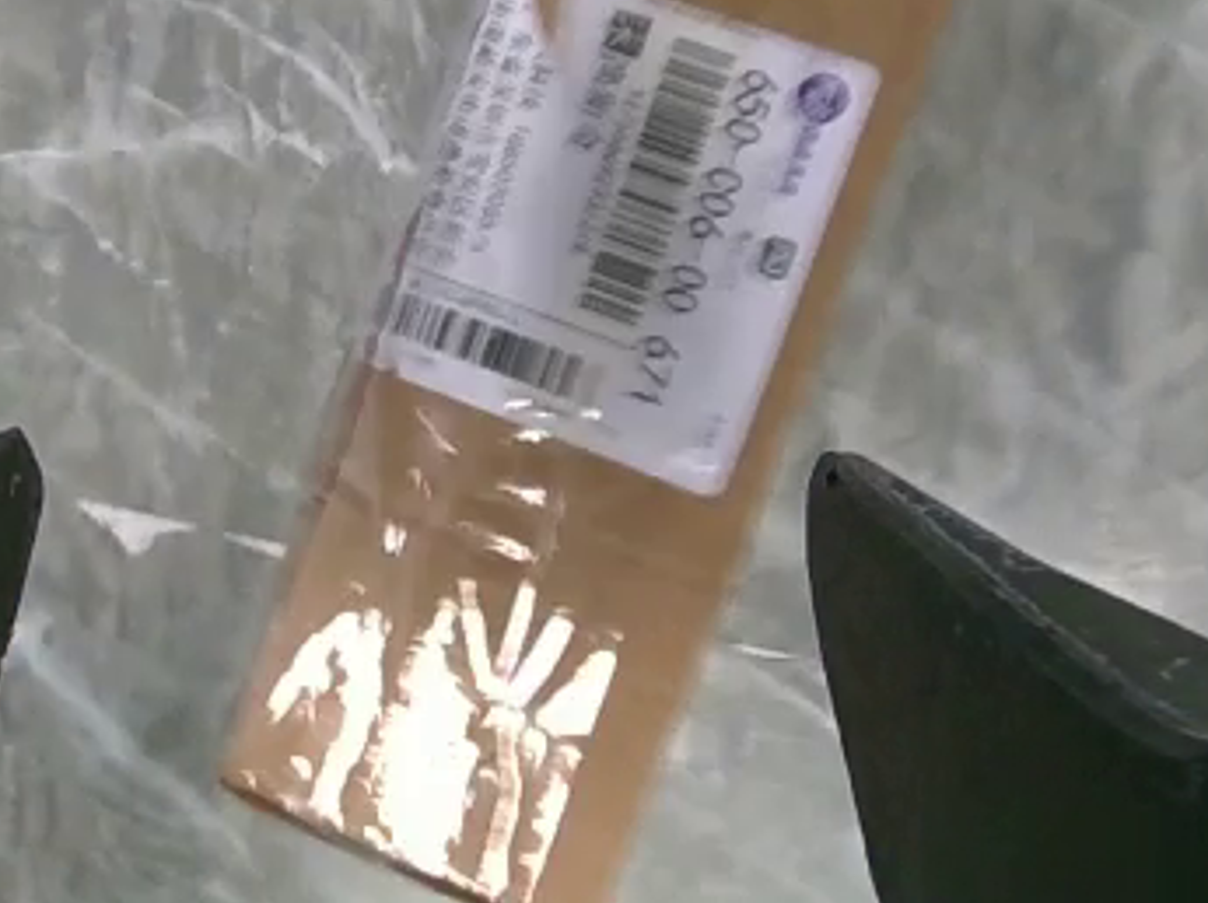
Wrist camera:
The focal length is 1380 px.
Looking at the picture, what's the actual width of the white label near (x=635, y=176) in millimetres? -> about 64 millimeters
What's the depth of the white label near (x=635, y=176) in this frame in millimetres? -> about 227 millimeters
